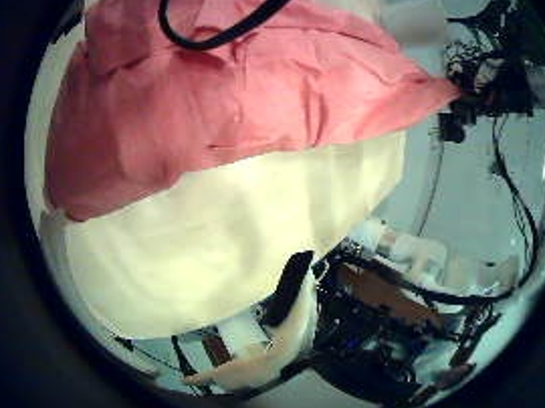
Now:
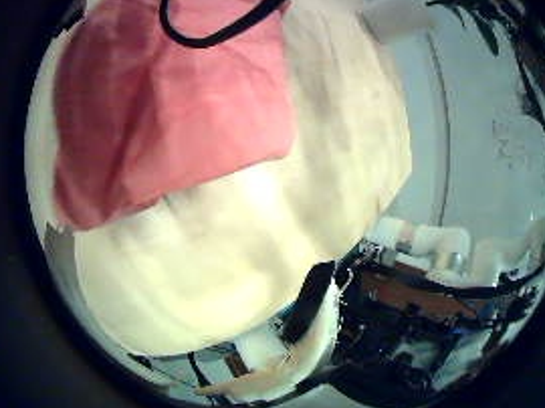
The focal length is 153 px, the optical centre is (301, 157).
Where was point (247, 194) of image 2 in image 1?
[243, 187]
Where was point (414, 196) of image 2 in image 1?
[401, 200]
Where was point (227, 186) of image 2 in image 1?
[224, 177]
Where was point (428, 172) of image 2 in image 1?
[418, 180]
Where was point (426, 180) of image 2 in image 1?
[415, 187]
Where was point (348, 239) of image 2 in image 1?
[333, 235]
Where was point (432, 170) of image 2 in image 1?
[423, 179]
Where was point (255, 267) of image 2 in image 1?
[243, 255]
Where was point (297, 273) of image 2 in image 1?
[281, 263]
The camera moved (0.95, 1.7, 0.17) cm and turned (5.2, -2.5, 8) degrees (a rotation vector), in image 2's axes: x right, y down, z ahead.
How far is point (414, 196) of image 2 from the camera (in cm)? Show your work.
Same point in image 1: (401, 200)
Lens distortion: too large to triangulate
Depth ~ 104.5 cm
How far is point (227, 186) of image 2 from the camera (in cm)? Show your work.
Same point in image 1: (224, 177)
Lens distortion: too large to triangulate
Depth ~ 17.0 cm
